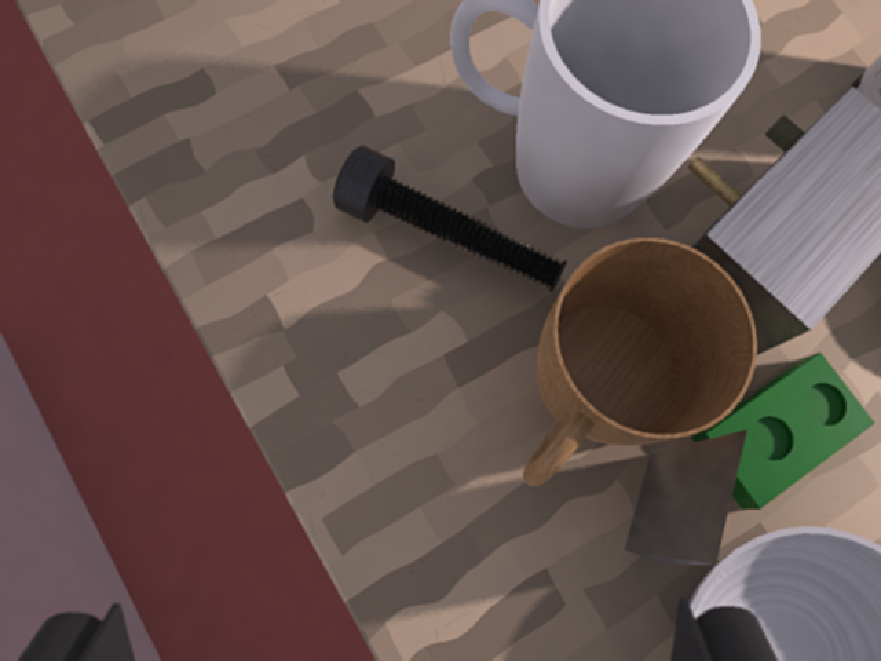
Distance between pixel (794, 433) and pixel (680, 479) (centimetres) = 9
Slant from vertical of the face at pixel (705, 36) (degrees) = 1
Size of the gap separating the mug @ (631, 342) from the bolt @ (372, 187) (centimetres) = 1
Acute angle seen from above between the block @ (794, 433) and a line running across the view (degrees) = 33
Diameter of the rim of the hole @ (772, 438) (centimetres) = 2
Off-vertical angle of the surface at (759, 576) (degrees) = 49
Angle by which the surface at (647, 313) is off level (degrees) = 80
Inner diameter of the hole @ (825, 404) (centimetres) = 2
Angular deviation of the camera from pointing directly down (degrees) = 15
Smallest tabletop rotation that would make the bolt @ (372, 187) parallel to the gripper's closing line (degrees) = 26
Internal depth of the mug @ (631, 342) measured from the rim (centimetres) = 8
